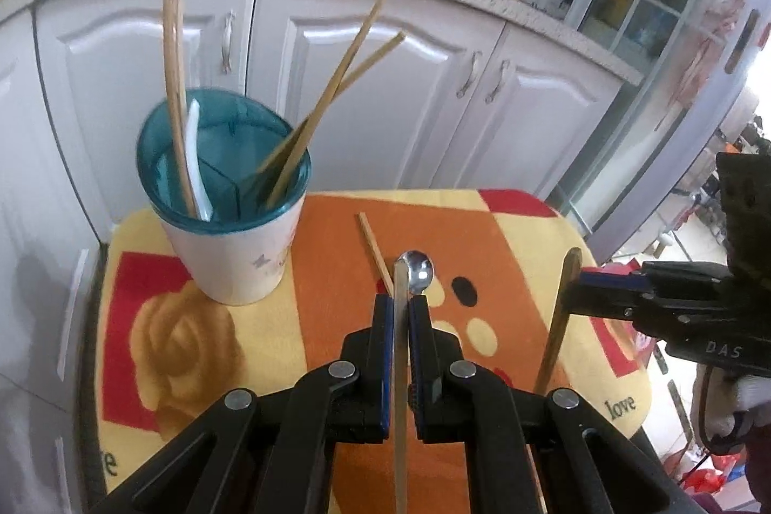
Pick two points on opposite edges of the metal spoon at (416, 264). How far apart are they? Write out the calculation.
Actual size ≈ 4.2 cm
Opposite edges: (412, 250), (424, 290)
Apparent size = sqrt((424 - 412)^2 + (290 - 250)^2) = 42 px
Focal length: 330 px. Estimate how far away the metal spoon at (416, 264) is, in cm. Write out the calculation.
Depth = focal length * actual size / apparent size = 330 * 4.2 / 42 = 33.0 cm
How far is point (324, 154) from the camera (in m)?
0.671
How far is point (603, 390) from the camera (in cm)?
29.5
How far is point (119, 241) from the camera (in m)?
0.248
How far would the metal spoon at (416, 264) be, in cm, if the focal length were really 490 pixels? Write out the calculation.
Depth = focal length * actual size / apparent size = 490 * 4.2 / 42 = 49.0 cm
